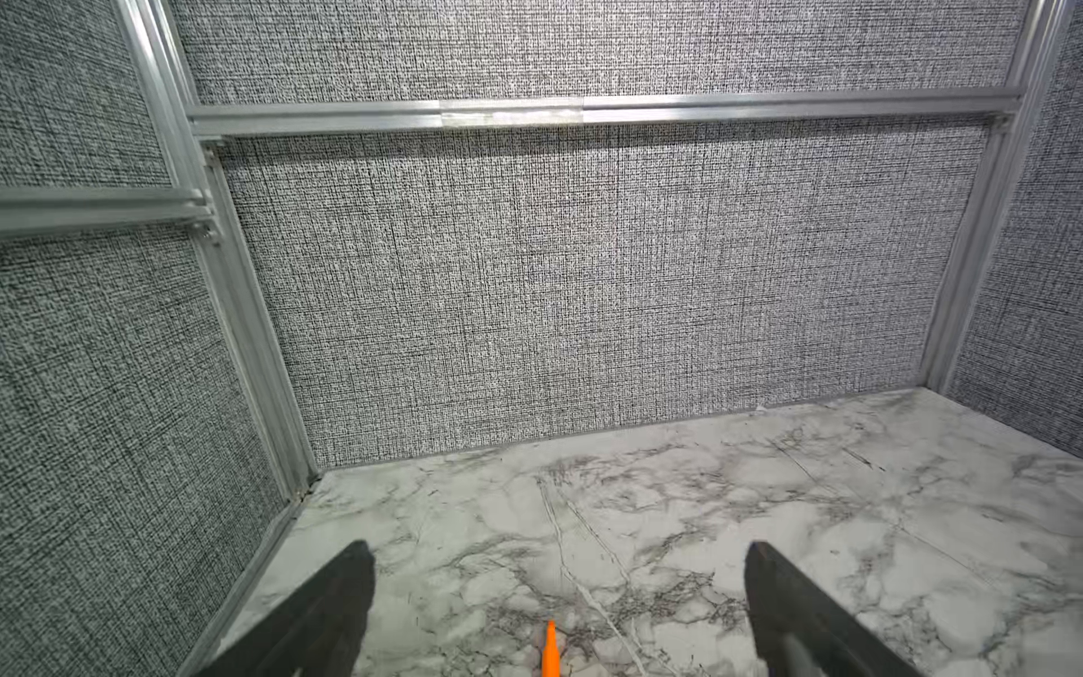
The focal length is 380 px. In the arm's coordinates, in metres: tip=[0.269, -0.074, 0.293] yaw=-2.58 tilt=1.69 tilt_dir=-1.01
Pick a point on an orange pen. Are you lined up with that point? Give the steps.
Orange pen: at (551, 650)
Going straight down, the gripper lands: below the picture
Offset right in the picture ~ -0.012 m
Offset up in the picture ~ 0.160 m
Picture right, in the arm's axes = (cos(yaw), sin(yaw)) = (cos(-2.58), sin(-2.58)) = (-0.846, -0.533)
Picture up, in the arm's axes = (-sin(yaw), cos(yaw)) = (0.533, -0.846)
Move = offset right * picture right + offset up * picture up = -0.012 * (-0.846, -0.533) + 0.160 * (0.533, -0.846) = (0.095, -0.129) m
Goal = tip + move = (0.269, -0.074) + (0.095, -0.129) = (0.364, -0.203) m
Length of the move = sqrt(0.095**2 + (-0.129)**2) = 0.160 m
Lined up (within 0.02 m)? 0.160 >= 0.02, so no
